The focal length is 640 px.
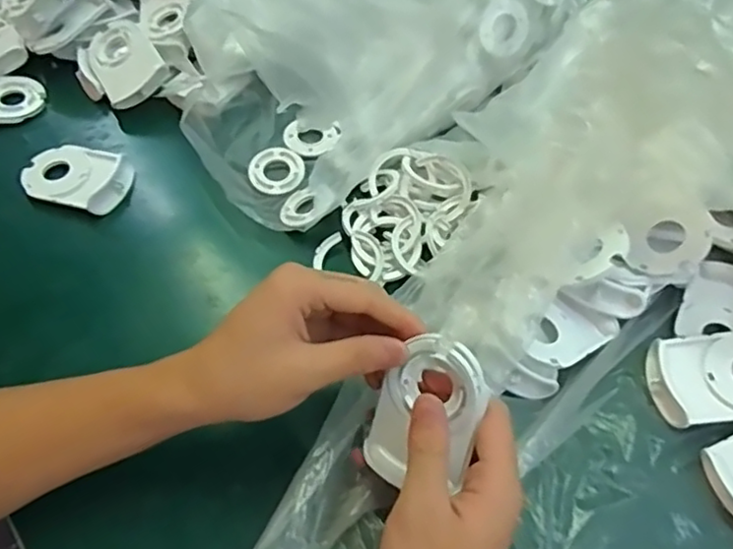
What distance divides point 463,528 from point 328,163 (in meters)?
0.277

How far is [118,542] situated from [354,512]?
133mm

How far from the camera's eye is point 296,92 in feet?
1.474

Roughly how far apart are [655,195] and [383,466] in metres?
0.257

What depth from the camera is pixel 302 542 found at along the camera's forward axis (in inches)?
13.36

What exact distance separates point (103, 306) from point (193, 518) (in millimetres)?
165

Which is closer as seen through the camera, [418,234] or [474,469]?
[474,469]

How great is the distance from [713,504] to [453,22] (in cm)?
38.3

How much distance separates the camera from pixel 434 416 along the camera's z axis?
312mm

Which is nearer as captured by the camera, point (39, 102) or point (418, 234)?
point (418, 234)

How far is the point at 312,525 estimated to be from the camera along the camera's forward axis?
34.4cm

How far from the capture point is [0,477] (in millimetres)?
321

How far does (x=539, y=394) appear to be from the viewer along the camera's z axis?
41.6 centimetres

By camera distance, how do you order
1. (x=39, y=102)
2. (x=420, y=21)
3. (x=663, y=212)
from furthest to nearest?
(x=39, y=102), (x=420, y=21), (x=663, y=212)

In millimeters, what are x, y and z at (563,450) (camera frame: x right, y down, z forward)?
(120, 107, 396)

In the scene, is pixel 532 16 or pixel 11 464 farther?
pixel 532 16

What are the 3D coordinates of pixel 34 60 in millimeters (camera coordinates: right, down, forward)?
(-303, -196, 578)

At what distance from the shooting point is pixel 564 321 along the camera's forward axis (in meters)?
0.425

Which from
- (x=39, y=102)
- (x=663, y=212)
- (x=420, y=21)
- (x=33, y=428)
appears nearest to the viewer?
(x=33, y=428)

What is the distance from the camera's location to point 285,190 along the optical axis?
0.510m

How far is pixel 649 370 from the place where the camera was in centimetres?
42.8

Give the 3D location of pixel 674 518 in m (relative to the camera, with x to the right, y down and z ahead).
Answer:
(0.175, 0.139, 0.371)

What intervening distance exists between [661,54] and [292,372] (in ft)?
0.850
